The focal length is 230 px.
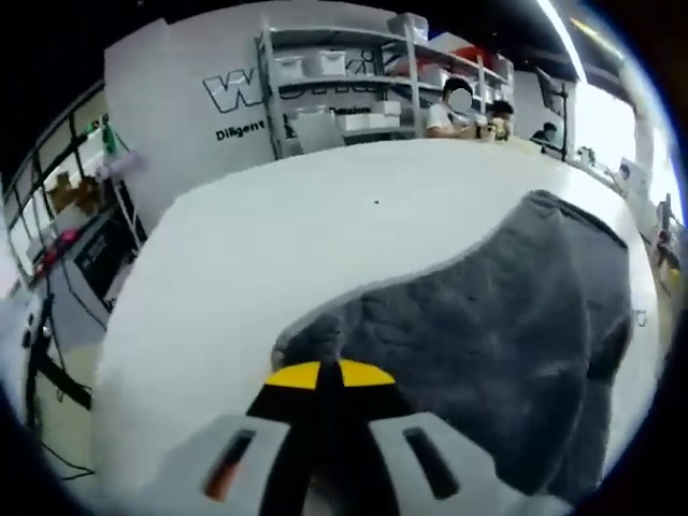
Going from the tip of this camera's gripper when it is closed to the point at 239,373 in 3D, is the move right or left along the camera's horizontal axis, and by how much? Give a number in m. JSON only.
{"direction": "left", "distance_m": 0.081}

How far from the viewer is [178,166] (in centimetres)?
176.4

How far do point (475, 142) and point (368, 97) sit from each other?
75.09 inches

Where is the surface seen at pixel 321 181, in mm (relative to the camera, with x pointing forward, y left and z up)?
(518, 39, 183)

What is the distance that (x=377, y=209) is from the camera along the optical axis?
36.5cm

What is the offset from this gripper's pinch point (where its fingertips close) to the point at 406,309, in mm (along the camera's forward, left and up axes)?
(36, -54, 12)

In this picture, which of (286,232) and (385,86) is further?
(385,86)

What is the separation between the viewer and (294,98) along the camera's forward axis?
1974mm

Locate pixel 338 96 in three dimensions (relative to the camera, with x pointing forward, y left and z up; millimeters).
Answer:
(2149, 1, 1887)

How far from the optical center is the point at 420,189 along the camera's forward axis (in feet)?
1.372

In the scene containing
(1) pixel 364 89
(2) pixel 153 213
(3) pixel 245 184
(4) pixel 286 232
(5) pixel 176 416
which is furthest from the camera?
(1) pixel 364 89

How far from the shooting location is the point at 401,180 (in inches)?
18.58

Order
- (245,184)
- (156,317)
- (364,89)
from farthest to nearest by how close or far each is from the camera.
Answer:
(364,89)
(245,184)
(156,317)

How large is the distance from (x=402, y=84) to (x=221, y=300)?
125.00 inches

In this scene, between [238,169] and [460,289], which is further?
[238,169]

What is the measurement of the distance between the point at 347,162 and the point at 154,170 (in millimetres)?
2225

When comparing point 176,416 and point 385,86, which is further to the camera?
point 385,86

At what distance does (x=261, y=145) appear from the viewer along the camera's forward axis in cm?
213.5

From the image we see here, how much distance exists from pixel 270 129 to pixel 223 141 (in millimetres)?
526

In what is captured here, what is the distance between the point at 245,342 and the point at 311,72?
7.166 feet

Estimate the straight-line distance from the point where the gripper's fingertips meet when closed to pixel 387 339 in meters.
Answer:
0.041

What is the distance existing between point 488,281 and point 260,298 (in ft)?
0.746

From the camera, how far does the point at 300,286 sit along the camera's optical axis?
23.7 centimetres

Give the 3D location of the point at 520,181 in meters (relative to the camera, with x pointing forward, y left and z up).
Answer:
(0.467, -0.532, 0.223)

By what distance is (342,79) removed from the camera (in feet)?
4.947

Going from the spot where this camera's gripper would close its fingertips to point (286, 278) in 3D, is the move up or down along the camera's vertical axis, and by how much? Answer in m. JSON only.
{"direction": "up", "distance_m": 0.027}

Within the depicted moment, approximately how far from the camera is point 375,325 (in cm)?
15.4
